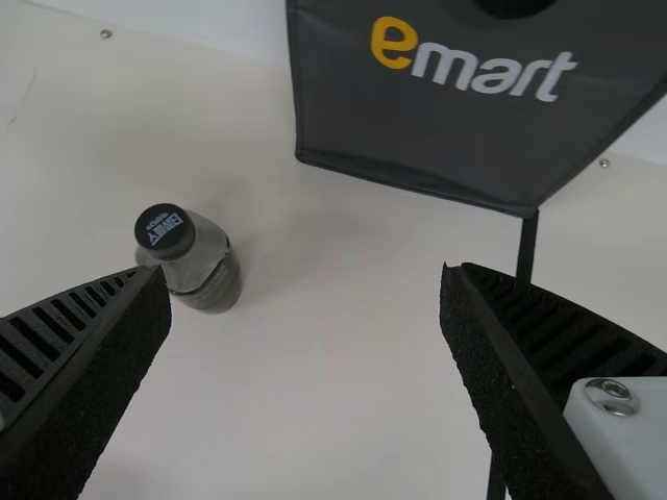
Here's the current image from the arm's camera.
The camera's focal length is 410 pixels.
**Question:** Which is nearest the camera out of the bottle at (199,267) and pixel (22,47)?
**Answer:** Pretty sure it's the bottle at (199,267).

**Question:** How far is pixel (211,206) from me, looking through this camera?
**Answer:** Approximately 0.477 metres.

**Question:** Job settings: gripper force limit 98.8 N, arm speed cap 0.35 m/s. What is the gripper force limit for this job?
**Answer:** The gripper force limit is 98.8 N.

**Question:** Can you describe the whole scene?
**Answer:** Two black, ribbed gripper fingers reach in from the bottom corners over a pale, plain surface. A small bottle with a dark cap stands on the left, and a dark grey item printed with "emart" is at the top right. A black strap runs down from the grey item behind the right-hand finger.

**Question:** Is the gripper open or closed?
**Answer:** The gripper is open, with a wide gap between its two fingers.

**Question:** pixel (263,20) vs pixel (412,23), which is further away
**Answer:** Pixel (263,20), I'd say.

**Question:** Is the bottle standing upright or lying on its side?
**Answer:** The bottle is standing upright.

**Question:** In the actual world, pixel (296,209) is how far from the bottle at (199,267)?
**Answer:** The distance is about 0.183 metres.

